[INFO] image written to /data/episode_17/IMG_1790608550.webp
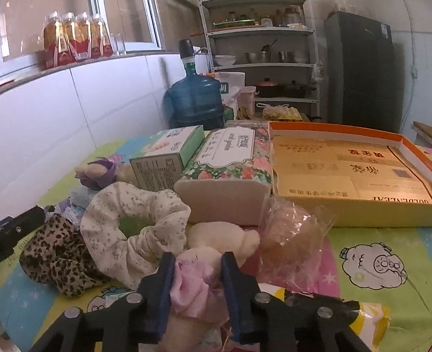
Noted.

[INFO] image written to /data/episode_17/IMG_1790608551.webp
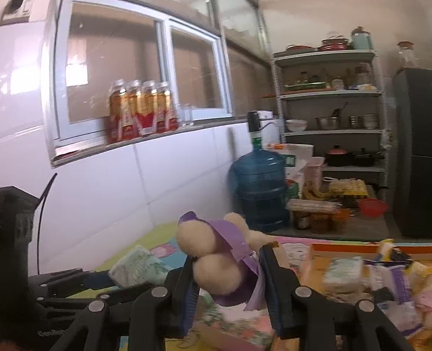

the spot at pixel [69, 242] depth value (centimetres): 40.7
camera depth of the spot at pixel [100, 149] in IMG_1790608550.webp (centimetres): 51.0
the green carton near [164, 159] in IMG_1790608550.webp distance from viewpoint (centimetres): 21.5
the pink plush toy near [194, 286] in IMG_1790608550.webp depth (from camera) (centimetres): 9.6
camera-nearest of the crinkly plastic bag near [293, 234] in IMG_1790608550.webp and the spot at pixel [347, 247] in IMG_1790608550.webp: crinkly plastic bag near [293, 234] in IMG_1790608550.webp
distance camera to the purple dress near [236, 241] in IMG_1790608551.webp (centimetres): 9.5
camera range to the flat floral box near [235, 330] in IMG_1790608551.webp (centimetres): 17.7
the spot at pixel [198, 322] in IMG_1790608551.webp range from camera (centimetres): 20.2
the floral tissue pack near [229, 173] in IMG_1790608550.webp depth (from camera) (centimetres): 17.6
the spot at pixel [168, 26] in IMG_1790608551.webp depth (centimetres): 79.4
